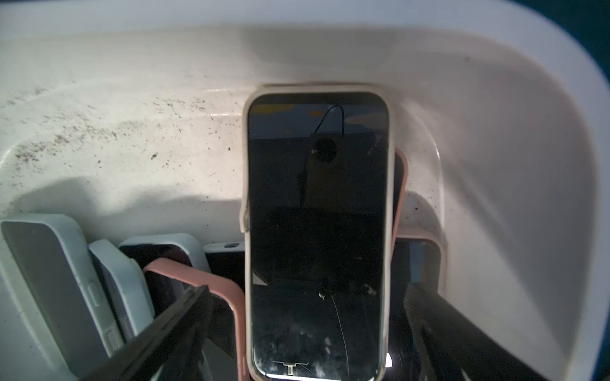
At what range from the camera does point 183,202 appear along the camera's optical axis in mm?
153

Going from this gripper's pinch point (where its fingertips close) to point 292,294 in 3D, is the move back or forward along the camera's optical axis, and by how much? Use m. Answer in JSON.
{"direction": "forward", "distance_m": 0.021}

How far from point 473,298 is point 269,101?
0.143 meters

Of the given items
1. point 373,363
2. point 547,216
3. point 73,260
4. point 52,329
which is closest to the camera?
point 547,216

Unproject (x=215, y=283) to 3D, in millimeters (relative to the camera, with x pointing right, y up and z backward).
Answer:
(-53, -56, -127)

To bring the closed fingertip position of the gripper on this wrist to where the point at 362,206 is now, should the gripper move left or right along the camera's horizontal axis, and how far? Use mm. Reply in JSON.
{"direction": "right", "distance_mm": 24}

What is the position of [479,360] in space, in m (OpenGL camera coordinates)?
(0.051, -0.049, -0.063)

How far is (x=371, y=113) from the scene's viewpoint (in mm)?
100

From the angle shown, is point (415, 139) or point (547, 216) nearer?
point (547, 216)

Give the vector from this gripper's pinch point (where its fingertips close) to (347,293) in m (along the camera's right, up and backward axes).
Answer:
(0.017, -0.004, -0.018)

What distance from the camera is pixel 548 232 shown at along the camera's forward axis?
0.074 m

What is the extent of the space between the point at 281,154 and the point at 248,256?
54 millimetres

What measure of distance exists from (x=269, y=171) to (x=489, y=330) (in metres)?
0.131

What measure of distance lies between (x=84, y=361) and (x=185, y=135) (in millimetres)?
190

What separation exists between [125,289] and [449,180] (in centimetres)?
19.5

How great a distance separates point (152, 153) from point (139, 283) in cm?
7.7

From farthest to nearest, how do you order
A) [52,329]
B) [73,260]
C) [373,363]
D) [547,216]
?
[52,329]
[73,260]
[373,363]
[547,216]

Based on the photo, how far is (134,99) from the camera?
124 millimetres

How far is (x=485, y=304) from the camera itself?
4.17 inches

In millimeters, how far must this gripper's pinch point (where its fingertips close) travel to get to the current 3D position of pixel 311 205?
43

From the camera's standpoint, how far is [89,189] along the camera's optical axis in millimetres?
155

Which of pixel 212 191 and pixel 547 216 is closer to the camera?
pixel 547 216

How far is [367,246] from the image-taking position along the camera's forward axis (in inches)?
4.27

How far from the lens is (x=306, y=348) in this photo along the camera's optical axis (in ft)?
0.392

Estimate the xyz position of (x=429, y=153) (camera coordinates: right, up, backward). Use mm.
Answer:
(75, 16, -128)

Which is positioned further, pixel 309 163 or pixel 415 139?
pixel 415 139

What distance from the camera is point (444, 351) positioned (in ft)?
0.262
